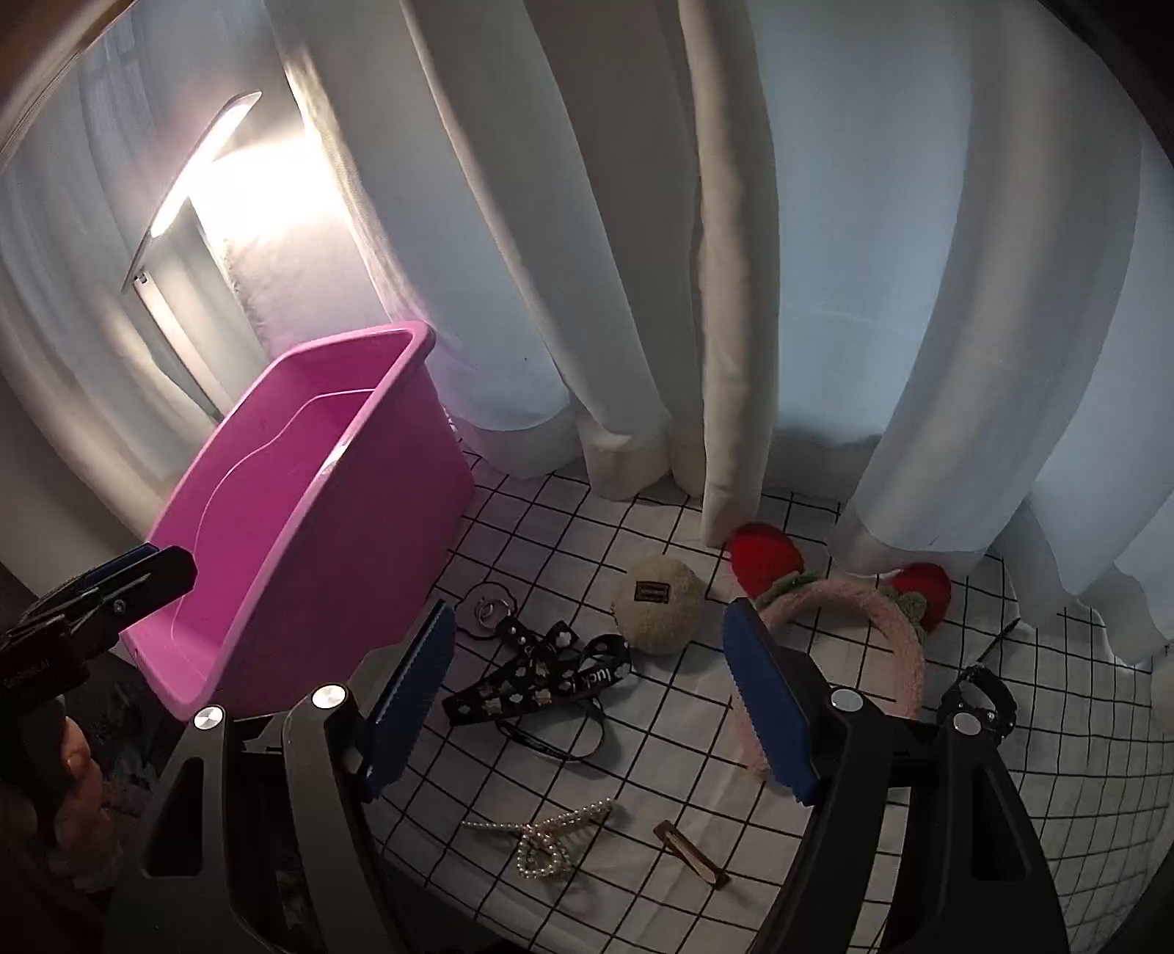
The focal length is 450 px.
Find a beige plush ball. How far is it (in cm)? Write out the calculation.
Position in the image: (658, 597)
Edges: (643, 651), (674, 558)
Apparent size = sqrt((674 - 643)^2 + (651 - 558)^2) = 98 px
Real size ≈ 7.3 cm
Distance from the camera = focal length * real size / apparent size = 450 * 7.3 / 98 = 33.5 cm
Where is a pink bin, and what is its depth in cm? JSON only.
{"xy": [315, 514], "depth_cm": 23.8}
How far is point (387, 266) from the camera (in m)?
0.289
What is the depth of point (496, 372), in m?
0.365
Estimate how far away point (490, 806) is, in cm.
27.7
